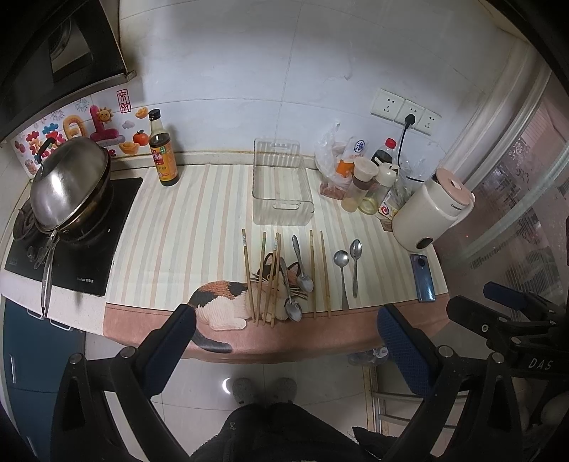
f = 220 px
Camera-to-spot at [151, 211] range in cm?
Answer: approx. 53.2 cm
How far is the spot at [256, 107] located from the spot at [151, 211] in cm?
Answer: approx. 41.5 cm
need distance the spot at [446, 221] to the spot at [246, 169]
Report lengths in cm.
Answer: approx. 61.7 cm
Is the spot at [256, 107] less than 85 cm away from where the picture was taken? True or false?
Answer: true
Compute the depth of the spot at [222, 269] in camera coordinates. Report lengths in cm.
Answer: approx. 48.7 cm
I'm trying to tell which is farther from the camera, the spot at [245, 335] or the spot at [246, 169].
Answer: the spot at [246, 169]
